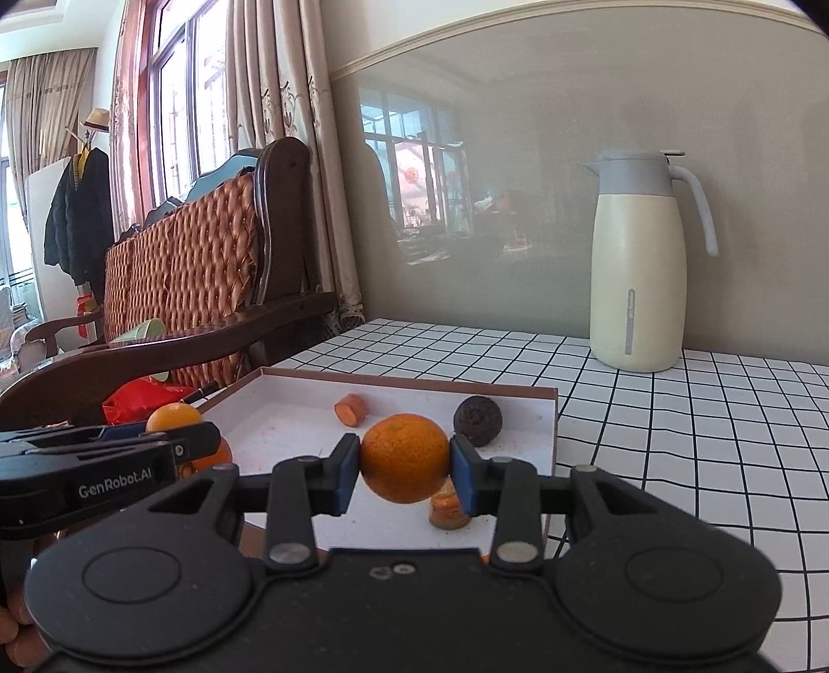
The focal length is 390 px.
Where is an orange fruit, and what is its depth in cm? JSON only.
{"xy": [404, 452], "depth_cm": 12.6}
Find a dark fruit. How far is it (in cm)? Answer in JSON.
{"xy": [479, 419], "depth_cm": 32.4}
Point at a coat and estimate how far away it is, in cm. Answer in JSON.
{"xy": [84, 218], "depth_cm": 151.2}
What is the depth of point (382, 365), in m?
0.543
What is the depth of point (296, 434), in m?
0.376
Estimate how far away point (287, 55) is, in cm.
63.7
